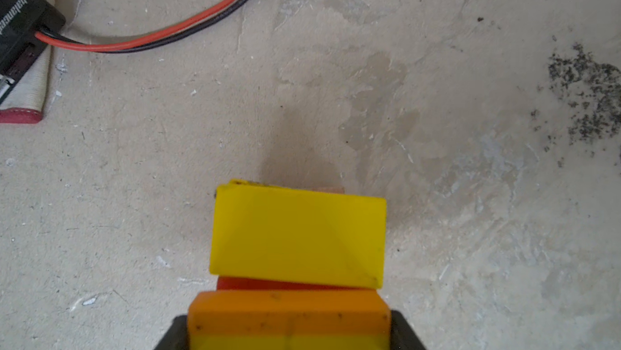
Figure out the length of the yellow block. I need it in centimetres.
5.8

